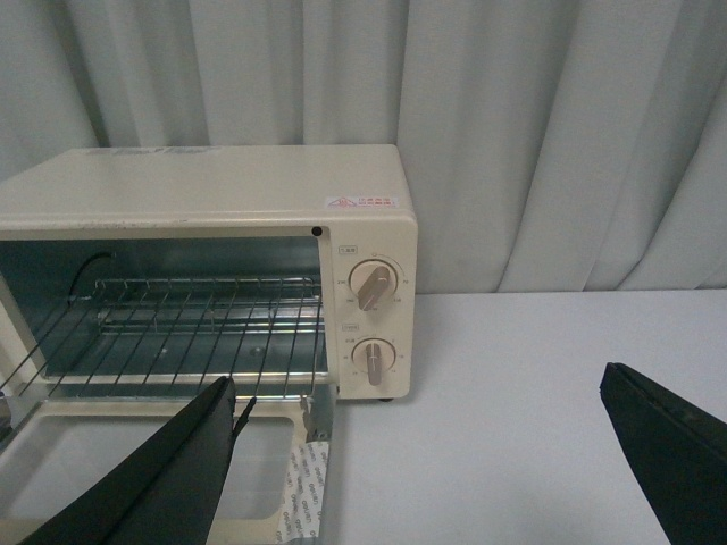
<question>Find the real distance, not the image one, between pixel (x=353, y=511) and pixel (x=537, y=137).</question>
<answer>Somewhere around 16.1 in.</answer>
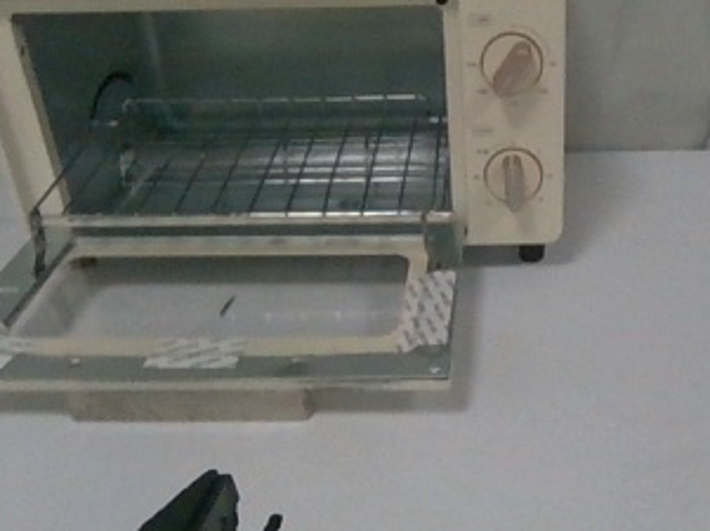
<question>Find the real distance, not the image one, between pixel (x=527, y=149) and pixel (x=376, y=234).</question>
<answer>Somewhere around 4.4 in.</answer>
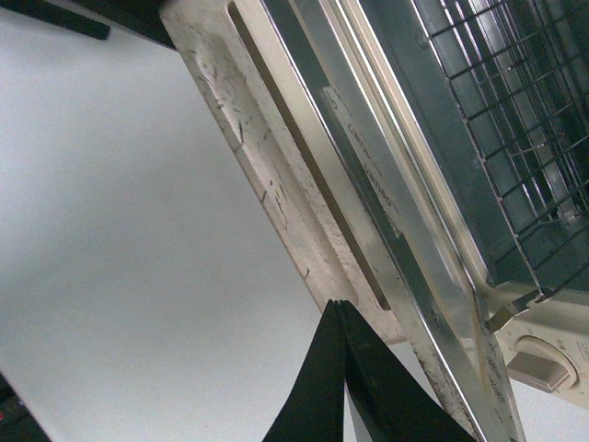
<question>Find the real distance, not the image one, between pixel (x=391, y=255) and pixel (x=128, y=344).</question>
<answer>Somewhere around 8.4 in.</answer>
